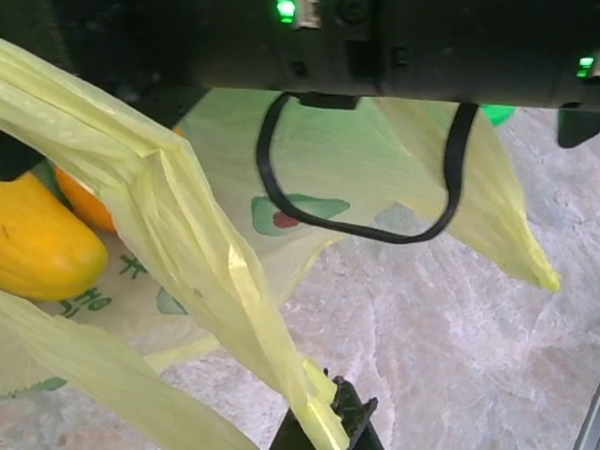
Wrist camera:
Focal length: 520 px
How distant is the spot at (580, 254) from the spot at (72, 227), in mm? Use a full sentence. The vector from the spot at (72, 227) to the spot at (580, 254) has a length of 410 millimeters.
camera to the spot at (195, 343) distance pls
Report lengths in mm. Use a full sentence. Along the camera's viewing axis, the spot at (195, 343) is 288 millimeters out.
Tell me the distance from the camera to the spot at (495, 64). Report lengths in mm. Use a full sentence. In this image, the depth of the spot at (495, 64) is roughly 97 millimeters.
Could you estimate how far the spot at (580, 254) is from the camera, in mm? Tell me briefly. The depth at the spot at (580, 254) is 451 millimeters.
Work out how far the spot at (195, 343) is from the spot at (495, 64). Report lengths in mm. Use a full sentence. Between the spot at (195, 343) and the spot at (495, 64), the distance is 233 millimeters.
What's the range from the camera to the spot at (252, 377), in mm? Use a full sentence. In camera coordinates, the spot at (252, 377) has a depth of 295 millimeters.
